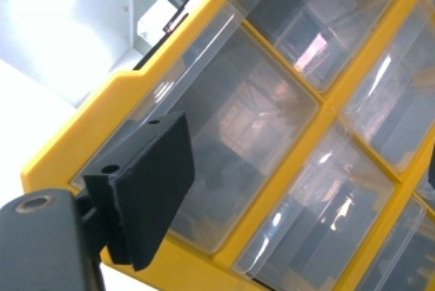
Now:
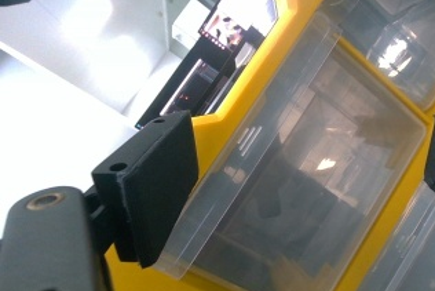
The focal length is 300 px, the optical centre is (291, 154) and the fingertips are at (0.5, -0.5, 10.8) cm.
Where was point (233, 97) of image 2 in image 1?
[154, 58]
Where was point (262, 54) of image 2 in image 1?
[181, 28]
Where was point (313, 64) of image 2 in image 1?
[219, 38]
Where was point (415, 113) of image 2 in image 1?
[311, 93]
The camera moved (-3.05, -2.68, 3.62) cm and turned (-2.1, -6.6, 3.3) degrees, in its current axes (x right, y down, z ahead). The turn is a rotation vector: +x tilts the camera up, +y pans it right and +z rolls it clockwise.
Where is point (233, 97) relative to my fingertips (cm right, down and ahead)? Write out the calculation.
Match in image 1: (154, 58)
Lens distortion: small
With the camera's turn undone = (154, 58) rotated by (2.1, 6.6, -3.3) degrees = (187, 57)
Disparity in x = 187 - 233 = -46 px
Pixels from centre = 187 - 291 = -104 px
Depth = (focal length * move right - pixels from centre * move ahead) / disparity = (300 * (-3.05) - (-104) * 3.62) / (-46) = (-915 - (-376.48)) / (-46) = -538.52 / (-46) = 11.7 cm
Right of the camera = (x - centre x) * depth / focal length = (233 - 291) * 11.7 / 300 = -2.3 cm
Down from the camera = (y - centre y) * depth / focal length = (97 - 154) * 11.7 / 300 = -2.2 cm
From the fingertips = (right, down, depth) - fingertips = (-2.3, -2.2, 11.7) - (0.5, -0.5, 10.8) = (-2.8, -1.7, 0.9) cm
Between the fingers? maybe
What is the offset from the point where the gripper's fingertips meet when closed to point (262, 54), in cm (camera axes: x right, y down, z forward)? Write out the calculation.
Match in image 1: (181, 28)
Lens distortion: small
With the camera's turn undone = (181, 28) rotated by (2.1, 6.6, -3.3) degrees = (210, 25)
Disparity in x = 210 - 262 = -52 px
Pixels from centre = 210 - 291 = -81 px
Depth = (focal length * move right - pixels from centre * move ahead) / disparity = (300 * (-3.05) - (-81) * 3.62) / (-52) = (-915 - (-293.22)) / (-52) = -621.78 / (-52) = 12.0 cm
Right of the camera = (x - centre x) * depth / focal length = (262 - 291) * 12.0 / 300 = -1.2 cm
Down from the camera = (y - centre y) * depth / focal length = (54 - 154) * 12.0 / 300 = -4.0 cm
From the fingertips = (right, down, depth) - fingertips = (-1.2, -4.0, 12.0) - (0.5, -0.5, 10.8) = (-1.7, -3.5, 1.2) cm
Between the fingers? no
